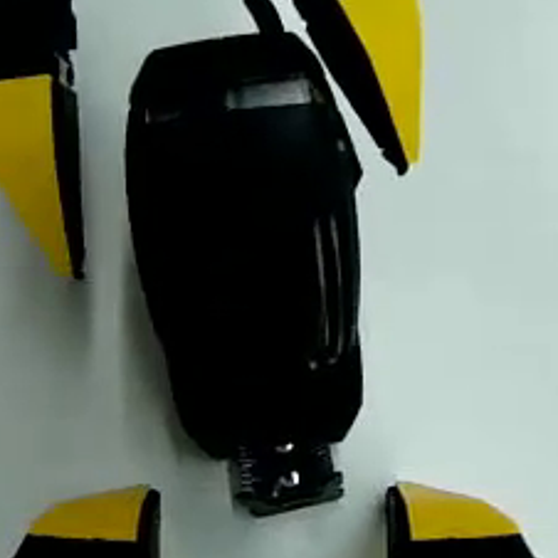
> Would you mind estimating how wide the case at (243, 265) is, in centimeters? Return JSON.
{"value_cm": 4.4}
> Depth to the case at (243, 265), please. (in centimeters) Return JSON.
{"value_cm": 9.5}
